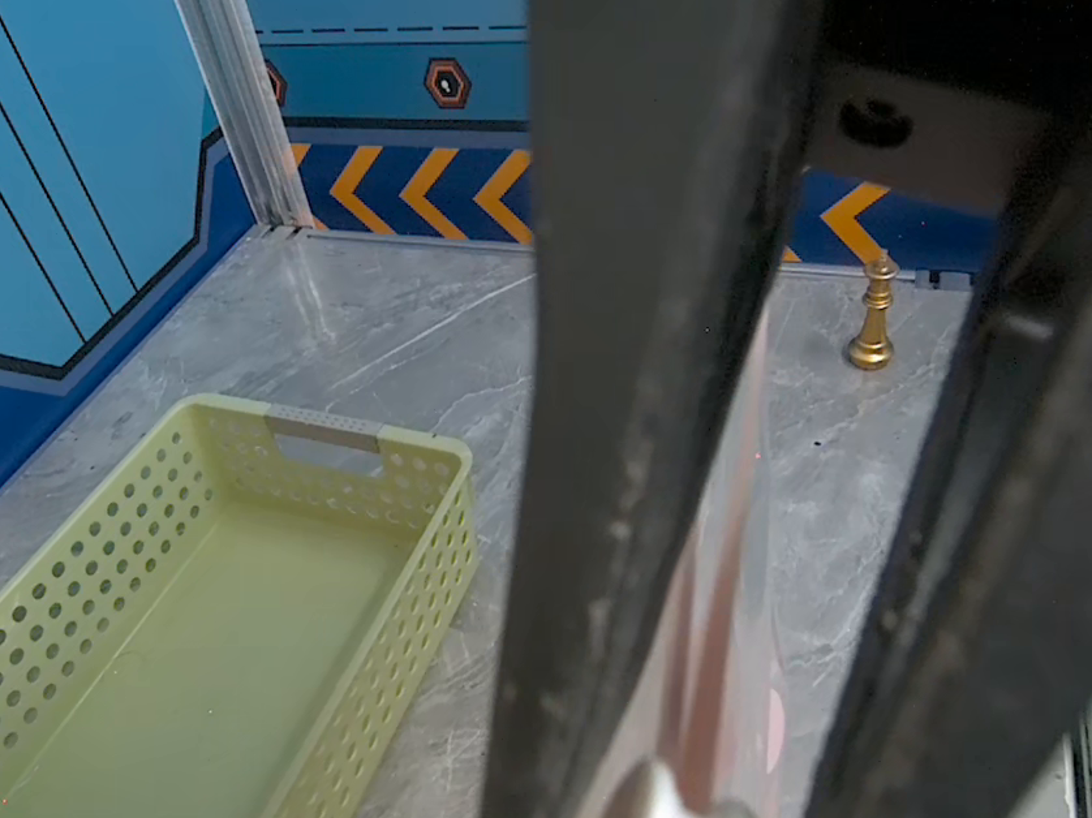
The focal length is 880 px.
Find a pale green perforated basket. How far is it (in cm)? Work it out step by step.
Pixel: (99, 795)
Edge pixels: (3, 590), (371, 778)
Apparent span = sqrt((371 - 3)^2 + (778 - 590)^2) = 413 px
Real span: about 21.9 cm
Distance = focal length * real span / apparent span = 880 * 21.9 / 413 = 46.7 cm
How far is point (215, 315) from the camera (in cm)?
77.9
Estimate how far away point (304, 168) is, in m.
0.91
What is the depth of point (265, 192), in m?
0.91
